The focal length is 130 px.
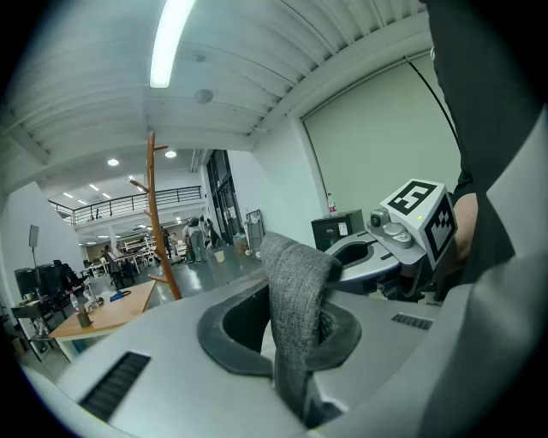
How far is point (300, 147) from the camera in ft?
5.598

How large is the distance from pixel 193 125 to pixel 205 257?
11.487 ft

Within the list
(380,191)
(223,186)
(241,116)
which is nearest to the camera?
(380,191)

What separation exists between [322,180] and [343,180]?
0.315 metres

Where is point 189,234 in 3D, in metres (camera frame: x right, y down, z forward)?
(-2.403, 0.473, 3.283)

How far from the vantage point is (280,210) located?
7.613 feet

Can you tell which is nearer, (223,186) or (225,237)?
(223,186)

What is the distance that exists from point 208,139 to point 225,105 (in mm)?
638

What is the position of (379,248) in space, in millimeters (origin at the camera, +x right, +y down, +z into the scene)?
(133, 38, 136)

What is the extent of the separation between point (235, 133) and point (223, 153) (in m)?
2.347

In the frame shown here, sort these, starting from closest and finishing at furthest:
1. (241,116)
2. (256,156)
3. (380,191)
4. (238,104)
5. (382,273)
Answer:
(382,273) → (380,191) → (238,104) → (241,116) → (256,156)

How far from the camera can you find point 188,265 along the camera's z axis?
335.9cm

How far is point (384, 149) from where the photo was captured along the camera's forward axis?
3.629ft

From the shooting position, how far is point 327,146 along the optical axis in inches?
63.19

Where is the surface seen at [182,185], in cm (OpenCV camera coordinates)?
(-470.2, -169.6, 574.9)

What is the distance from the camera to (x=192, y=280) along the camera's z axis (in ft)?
7.526

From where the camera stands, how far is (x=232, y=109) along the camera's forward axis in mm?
1531

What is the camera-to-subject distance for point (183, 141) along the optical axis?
5.157 ft

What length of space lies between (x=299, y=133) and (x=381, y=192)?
4.418ft

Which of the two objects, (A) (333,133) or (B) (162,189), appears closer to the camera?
(A) (333,133)

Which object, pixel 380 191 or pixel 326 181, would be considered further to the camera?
pixel 326 181

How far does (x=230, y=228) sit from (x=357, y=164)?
15.408 feet

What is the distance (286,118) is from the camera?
1.730 m
